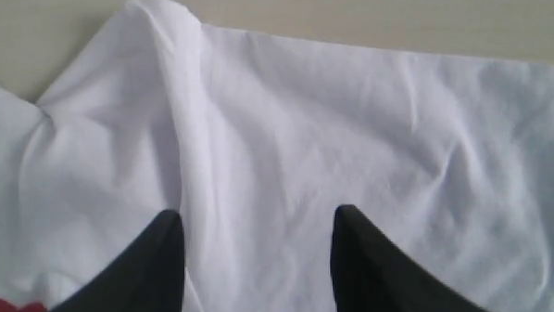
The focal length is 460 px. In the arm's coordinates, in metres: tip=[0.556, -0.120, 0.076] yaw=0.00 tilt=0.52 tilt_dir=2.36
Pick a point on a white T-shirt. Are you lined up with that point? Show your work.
White T-shirt: pixel (248, 132)
Where the gripper would land: (322, 192)
Offset right in the picture ~ -0.035 m
Offset up in the picture ~ 0.025 m
Picture right, in the arm's axes = (cos(yaw), sin(yaw)) = (cos(0.00), sin(0.00)) = (1.000, 0.000)
Picture up, in the arm's axes = (-sin(yaw), cos(yaw)) = (0.000, 1.000)
Move = offset right * picture right + offset up * picture up = -0.035 * (1.000, 0.000) + 0.025 * (0.000, 1.000) = (-0.035, 0.025) m
Target = tip + move = (0.556, -0.120) + (-0.035, 0.025) = (0.521, -0.095) m
Distance to move = sqrt((-0.035)**2 + 0.025**2) = 0.043 m
Lined up (within 0.02 m)? 0.043 >= 0.02, so no
